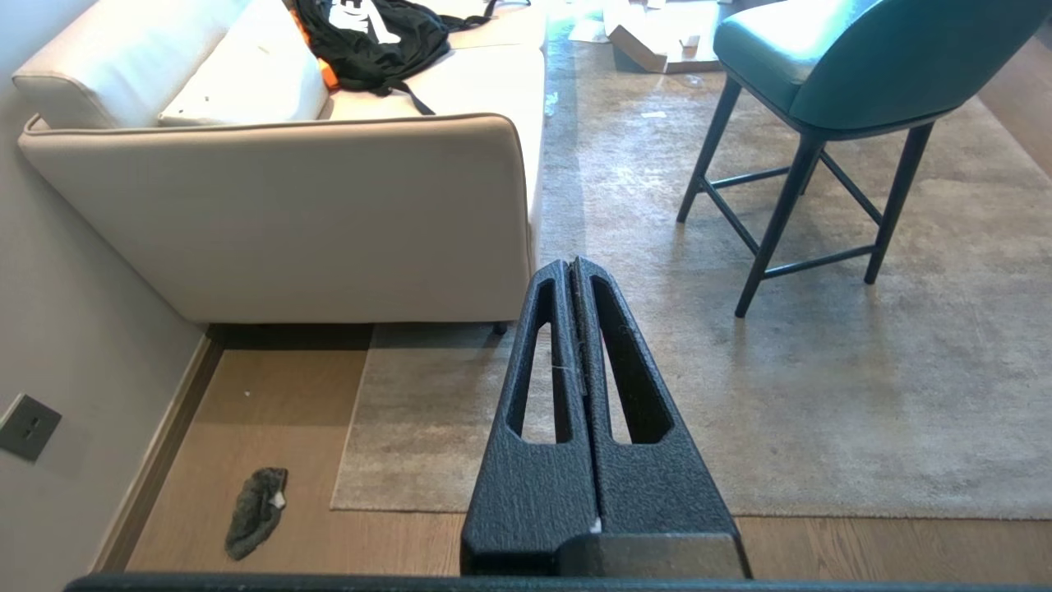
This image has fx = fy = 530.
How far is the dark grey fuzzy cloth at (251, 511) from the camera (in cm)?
114.2
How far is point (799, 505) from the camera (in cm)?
107.6
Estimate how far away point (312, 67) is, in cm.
122.0
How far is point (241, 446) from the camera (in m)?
1.230
